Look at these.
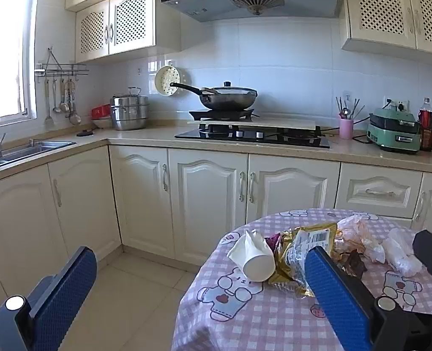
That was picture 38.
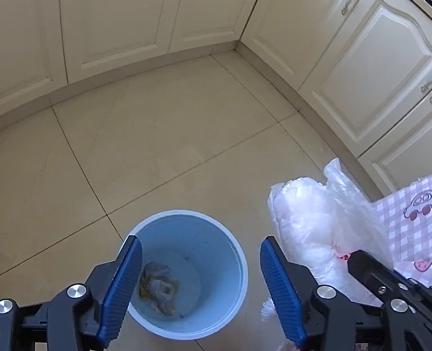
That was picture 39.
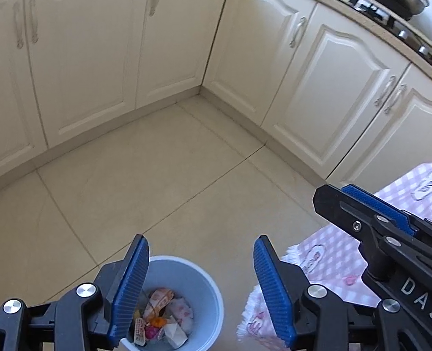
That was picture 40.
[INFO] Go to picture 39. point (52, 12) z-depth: 0.51 metres
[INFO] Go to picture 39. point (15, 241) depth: 0.56 metres
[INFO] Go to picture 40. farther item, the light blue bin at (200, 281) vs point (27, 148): Point (27, 148)
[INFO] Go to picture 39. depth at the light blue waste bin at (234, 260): 0.49 metres
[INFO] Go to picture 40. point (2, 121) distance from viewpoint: 0.60 metres
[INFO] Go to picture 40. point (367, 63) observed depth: 0.76 metres
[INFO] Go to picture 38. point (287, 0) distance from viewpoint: 1.14 metres
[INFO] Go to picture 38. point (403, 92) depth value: 1.24 metres
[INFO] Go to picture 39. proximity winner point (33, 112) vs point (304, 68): Point (33, 112)
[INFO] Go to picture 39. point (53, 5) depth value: 0.49 metres
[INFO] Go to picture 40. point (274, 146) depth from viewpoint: 1.26 metres
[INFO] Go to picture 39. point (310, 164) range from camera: 1.03 metres
